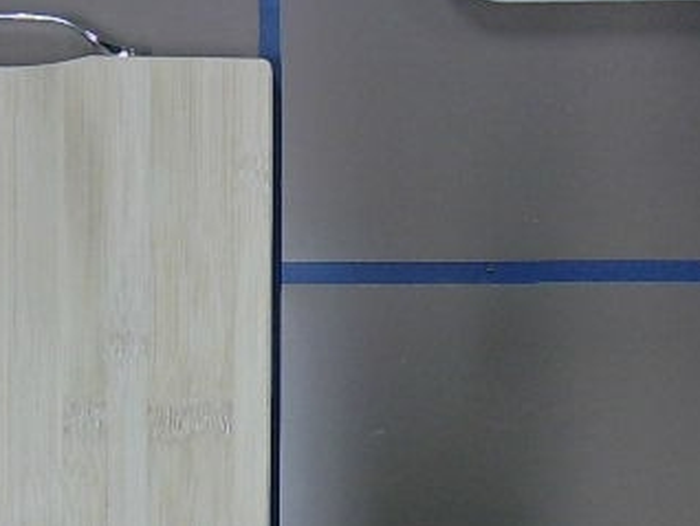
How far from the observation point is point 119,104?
0.448m

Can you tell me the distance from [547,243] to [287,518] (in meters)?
0.174

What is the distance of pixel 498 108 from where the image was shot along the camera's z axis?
1.528 ft

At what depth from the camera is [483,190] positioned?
1.527 ft

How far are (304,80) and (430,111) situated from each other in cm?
5.8

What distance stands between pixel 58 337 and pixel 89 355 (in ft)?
0.051

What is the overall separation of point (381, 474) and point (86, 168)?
19.1cm

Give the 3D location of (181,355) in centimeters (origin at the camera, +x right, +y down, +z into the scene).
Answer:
(-7.5, 4.1, 44.8)

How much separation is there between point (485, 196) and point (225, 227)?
0.387 feet

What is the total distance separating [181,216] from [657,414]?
233mm

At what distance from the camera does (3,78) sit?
44.6 centimetres

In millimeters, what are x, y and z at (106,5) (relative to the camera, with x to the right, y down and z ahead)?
(-108, -114, 463)

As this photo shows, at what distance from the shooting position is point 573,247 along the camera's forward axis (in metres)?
0.465

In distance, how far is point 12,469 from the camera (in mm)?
445

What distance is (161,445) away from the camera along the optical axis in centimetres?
44.8

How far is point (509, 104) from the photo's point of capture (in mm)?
466

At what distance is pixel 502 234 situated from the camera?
1.527ft

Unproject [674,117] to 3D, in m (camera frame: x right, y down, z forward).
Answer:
(0.146, -0.065, 0.466)
